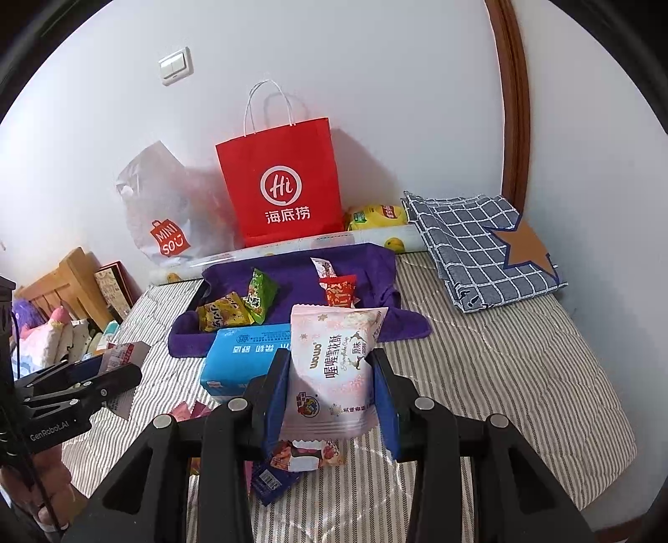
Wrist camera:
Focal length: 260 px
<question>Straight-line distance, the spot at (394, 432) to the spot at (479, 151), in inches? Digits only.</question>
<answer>27.1</answer>
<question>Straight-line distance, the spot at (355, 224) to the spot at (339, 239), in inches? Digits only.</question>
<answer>2.8</answer>
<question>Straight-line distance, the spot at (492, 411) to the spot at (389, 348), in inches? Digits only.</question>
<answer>6.3</answer>
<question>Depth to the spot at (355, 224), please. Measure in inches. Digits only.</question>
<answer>21.2</answer>
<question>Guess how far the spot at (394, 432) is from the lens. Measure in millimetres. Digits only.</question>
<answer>68</answer>
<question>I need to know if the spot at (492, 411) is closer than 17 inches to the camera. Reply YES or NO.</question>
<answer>YES.</answer>
